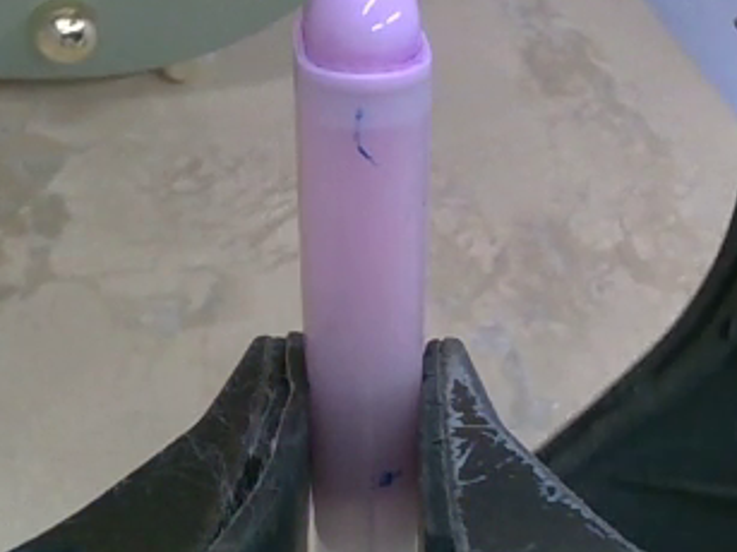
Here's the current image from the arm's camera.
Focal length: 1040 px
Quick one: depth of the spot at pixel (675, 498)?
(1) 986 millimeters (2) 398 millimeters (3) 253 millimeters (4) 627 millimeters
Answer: 3
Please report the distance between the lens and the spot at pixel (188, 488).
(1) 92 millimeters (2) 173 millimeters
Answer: 1
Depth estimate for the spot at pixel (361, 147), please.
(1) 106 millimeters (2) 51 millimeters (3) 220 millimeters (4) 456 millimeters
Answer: 1
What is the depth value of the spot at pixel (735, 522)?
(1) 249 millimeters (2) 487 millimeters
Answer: 1
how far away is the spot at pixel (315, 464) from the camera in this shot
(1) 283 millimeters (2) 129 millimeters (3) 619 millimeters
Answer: 2
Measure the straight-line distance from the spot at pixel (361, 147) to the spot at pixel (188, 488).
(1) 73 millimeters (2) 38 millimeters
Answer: 2
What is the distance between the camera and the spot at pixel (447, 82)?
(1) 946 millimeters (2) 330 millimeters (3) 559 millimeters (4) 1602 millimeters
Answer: 3
